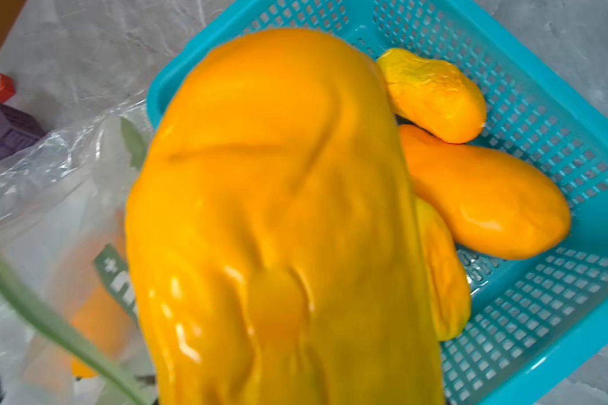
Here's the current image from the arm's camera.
Operator: Judging by the photo, is the purple cube located at (5, 129) more to the left or more to the right than the yellow mango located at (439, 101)?
Robot: Left
Operator: Can you tell whether the purple cube located at (5, 129) is farther from the camera or closer to it than the yellow mango?
Robot: Farther
